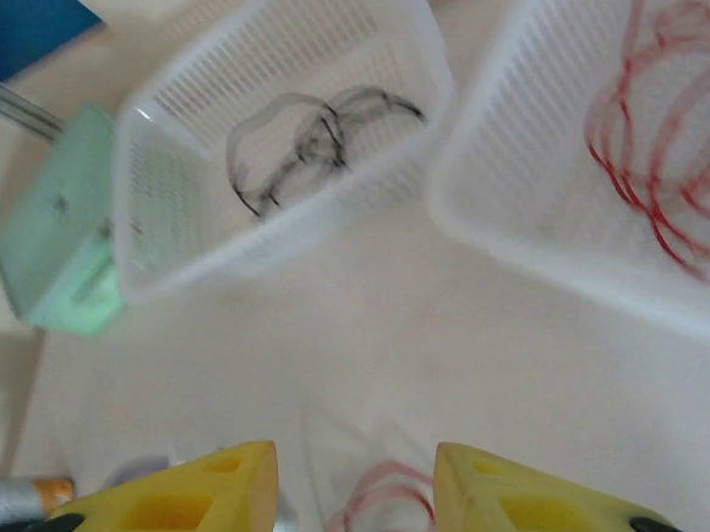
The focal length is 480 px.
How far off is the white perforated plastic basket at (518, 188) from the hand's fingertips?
300 millimetres
